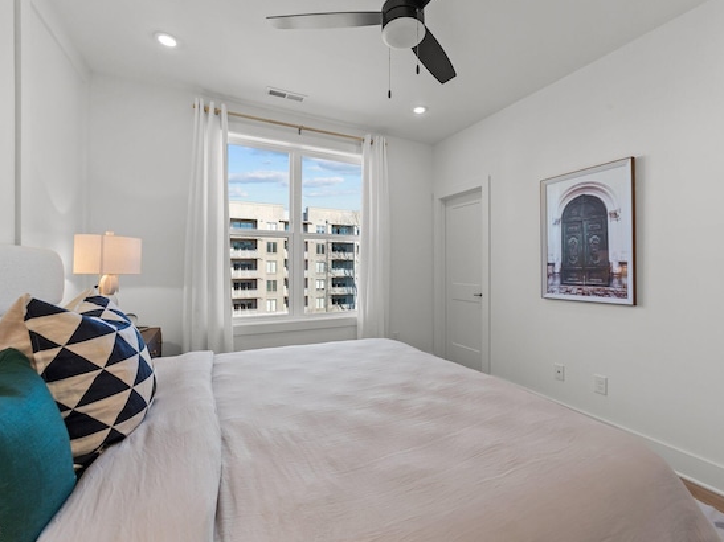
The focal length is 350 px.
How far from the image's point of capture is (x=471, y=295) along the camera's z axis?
145 inches

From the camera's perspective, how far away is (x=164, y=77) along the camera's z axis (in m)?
2.86

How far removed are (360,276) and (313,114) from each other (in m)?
1.66

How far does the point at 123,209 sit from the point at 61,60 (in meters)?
1.02

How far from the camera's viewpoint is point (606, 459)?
924mm

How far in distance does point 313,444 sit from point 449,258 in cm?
327

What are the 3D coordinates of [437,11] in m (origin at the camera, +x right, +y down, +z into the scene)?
(0.44, -1.49, 2.02)

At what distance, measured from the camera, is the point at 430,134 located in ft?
12.6

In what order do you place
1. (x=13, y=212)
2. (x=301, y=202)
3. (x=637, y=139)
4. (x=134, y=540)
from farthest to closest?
(x=301, y=202)
(x=637, y=139)
(x=13, y=212)
(x=134, y=540)

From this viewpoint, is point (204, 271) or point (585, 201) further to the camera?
point (204, 271)

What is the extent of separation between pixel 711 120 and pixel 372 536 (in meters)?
2.60

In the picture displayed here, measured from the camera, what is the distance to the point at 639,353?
218 centimetres

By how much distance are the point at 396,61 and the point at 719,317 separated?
2.54 metres

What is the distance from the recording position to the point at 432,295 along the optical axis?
4.13 metres

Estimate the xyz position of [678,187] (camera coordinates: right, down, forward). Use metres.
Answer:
(1.87, -0.49, 2.00)

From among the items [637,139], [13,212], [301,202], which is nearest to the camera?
[13,212]

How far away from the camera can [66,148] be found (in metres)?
2.45

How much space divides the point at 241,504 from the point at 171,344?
102 inches

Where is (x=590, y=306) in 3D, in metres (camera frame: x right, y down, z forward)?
(1.67, 0.25, 2.48)

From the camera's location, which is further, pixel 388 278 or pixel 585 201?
pixel 388 278

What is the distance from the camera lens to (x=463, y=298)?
3.80 meters

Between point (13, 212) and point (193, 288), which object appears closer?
point (13, 212)

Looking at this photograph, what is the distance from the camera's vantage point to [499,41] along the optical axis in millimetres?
2275
